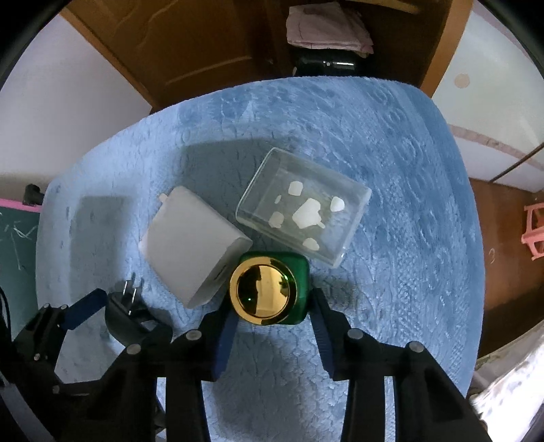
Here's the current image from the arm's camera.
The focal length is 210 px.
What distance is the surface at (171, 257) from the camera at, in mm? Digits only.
103
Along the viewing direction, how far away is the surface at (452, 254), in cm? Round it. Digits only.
10
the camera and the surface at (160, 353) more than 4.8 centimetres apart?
Yes.
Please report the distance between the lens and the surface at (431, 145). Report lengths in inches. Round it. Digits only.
4
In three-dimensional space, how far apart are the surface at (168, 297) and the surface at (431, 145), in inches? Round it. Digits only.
9
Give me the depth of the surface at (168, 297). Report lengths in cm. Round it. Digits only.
13
